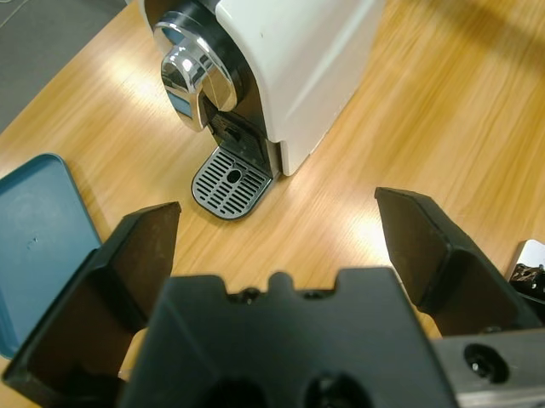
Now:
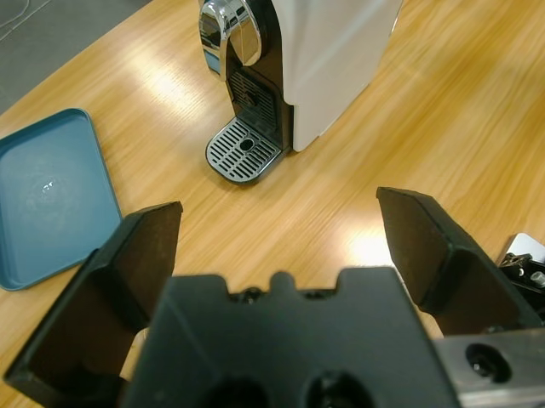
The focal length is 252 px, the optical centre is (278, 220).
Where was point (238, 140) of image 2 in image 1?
[225, 172]
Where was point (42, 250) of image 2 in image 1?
[36, 311]
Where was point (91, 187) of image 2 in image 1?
[76, 238]
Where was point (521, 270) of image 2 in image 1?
[534, 284]
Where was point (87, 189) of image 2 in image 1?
[72, 240]
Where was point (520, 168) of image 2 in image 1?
[525, 166]
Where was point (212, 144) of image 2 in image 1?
[197, 180]
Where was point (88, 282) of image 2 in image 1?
on the gripper
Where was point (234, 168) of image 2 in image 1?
[224, 204]
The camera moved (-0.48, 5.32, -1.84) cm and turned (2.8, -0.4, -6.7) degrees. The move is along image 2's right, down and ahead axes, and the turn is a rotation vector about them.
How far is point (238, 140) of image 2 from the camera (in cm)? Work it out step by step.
Match in image 1: (225, 172)
Lens distortion: small
With the camera's turn undone = (225, 172) rotated by (-2.8, 0.4, 6.7) degrees = (232, 179)
Parallax in y = 179 − 140 = 39 px
Pixels from centre = 179 − 220 = -41 px
Depth = (focal length × move down − pixels from centre × move ahead) ÷ parallax = (252 × 5.32 − (-41) × (-1.84)) ÷ 39 = (1340.64 − 75.44) ÷ 39 = 1265.2 ÷ 39 = 32.4 cm
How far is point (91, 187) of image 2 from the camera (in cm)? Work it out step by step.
Match in image 1: (76, 238)
Lens distortion: small
With the camera's turn undone = (76, 238) rotated by (-2.8, 0.4, 6.7) degrees = (77, 227)
Parallax in y = 227 − 187 = 40 px
Pixels from centre = 227 − 220 = 7 px
Depth = (focal length × move down − pixels from centre × move ahead) ÷ parallax = (252 × 5.32 − 7 × (-1.84)) ÷ 40 = (1340.64 − (-12.88)) ÷ 40 = 1353.52 ÷ 40 = 33.8 cm
